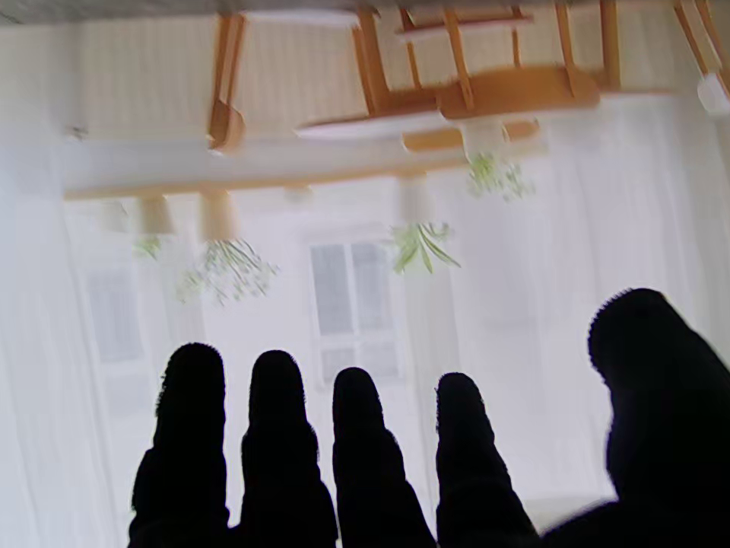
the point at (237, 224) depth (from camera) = 42.9 cm.
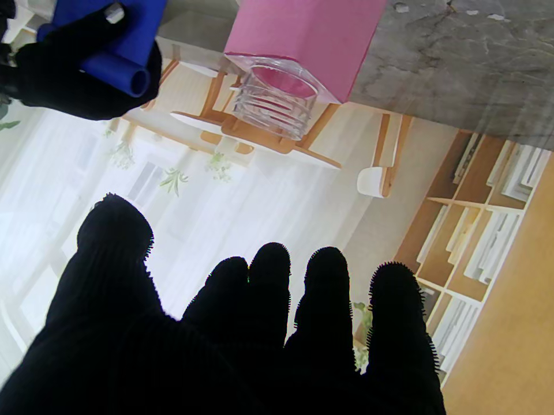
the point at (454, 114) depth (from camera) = 43.7 cm.
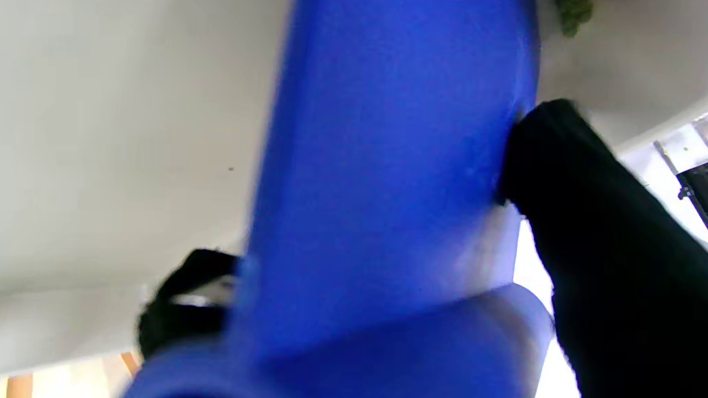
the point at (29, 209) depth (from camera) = 12.3 cm.
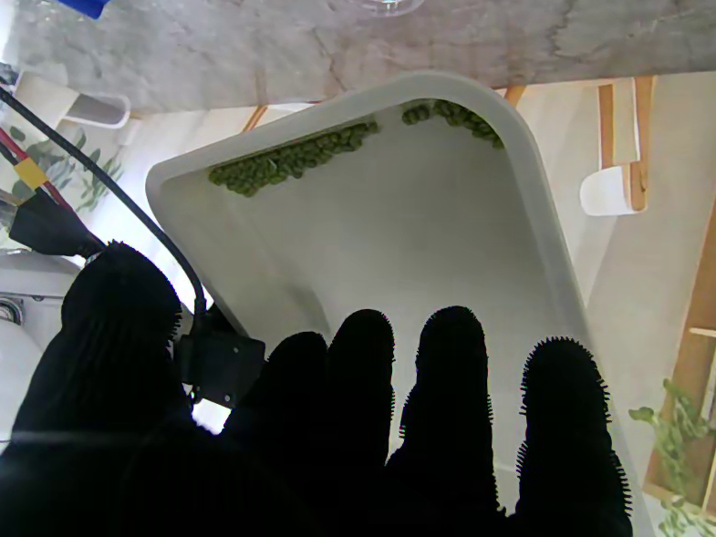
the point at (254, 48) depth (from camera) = 56.7 cm.
